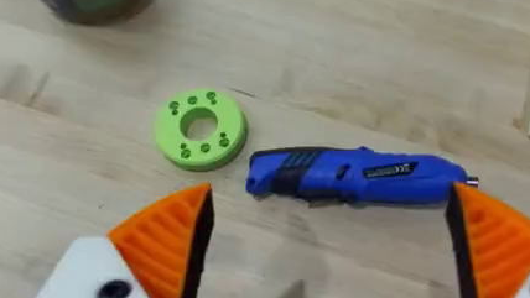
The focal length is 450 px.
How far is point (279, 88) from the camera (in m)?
0.495
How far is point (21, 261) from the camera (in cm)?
41.9
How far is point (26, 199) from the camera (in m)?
0.443
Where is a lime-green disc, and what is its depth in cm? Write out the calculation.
Pixel: (203, 155)
Edge pixels: (155, 129), (247, 129)
Size in the image = 247 - 155 = 92 px
Physical size ~ 9.1 cm
Depth = focal length * physical size / size in the image = 450 * 9.1 / 92 = 44.5 cm
